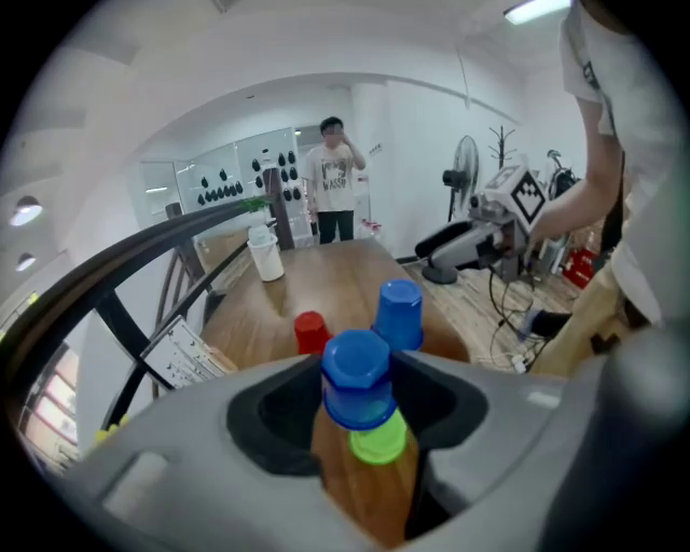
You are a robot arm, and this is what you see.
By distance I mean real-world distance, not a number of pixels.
### What is the distance between the spot at pixel x=470, y=360 and the spot at pixel x=372, y=315, measured point to point?
Close to 0.21 metres.

### Along the viewing direction, how far away is the spot at pixel x=390, y=335?
Depth: 0.18 metres.

### whats closer to the camera the spot at pixel x=470, y=360 or the spot at pixel x=439, y=220
The spot at pixel x=470, y=360, it seems.

### Using depth, how far is the spot at pixel x=266, y=167 from the spot at pixel x=390, y=335?
Looks like 1.85 metres.

### Find the depth of the spot at pixel x=266, y=167.
Roughly 1.33 metres.

